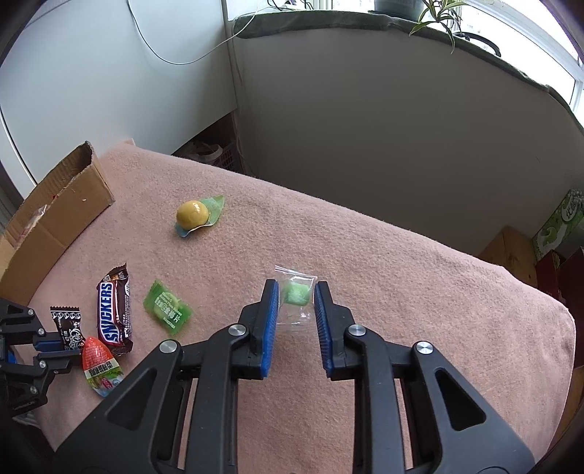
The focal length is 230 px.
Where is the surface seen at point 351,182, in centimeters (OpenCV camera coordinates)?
(18.2, -15.1, 68.5)

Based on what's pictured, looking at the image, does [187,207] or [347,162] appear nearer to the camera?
[187,207]

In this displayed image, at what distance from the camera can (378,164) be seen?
586 mm

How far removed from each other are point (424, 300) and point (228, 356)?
0.449 feet

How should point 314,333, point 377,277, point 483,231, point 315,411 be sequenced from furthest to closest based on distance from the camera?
point 483,231 > point 377,277 > point 314,333 > point 315,411

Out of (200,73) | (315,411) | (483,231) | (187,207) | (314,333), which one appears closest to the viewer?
(315,411)

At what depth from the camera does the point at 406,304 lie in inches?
5.38

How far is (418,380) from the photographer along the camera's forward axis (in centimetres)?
5.3

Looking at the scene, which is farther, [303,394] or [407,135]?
[407,135]

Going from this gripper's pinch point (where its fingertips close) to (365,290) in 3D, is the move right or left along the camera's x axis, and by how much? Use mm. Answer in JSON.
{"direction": "right", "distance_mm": 48}

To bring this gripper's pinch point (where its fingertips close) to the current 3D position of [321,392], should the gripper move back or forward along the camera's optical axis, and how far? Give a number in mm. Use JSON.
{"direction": "back", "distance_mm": 22}

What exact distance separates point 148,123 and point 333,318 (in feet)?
1.871

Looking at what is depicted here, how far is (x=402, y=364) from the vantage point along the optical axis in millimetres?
63

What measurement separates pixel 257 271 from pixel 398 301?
0.336 ft

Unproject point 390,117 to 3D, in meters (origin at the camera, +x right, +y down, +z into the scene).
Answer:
(0.238, -0.278, 0.468)

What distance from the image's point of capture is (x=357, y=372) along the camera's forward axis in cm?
6.6

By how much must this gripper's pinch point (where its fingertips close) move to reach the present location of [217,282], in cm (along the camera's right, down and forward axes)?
(-5.7, 0.1, 2.5)

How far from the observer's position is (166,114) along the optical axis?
44.7cm

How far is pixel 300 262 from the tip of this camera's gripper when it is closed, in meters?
0.036

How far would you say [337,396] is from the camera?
105 mm

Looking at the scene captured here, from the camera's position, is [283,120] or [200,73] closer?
[200,73]

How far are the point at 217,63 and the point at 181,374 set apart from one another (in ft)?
2.361

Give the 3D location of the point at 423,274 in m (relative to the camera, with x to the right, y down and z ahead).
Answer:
(0.099, 0.034, 0.149)

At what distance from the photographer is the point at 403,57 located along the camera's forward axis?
1.105 feet

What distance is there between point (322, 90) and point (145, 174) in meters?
0.470

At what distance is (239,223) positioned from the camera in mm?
187

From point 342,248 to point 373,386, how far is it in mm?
121
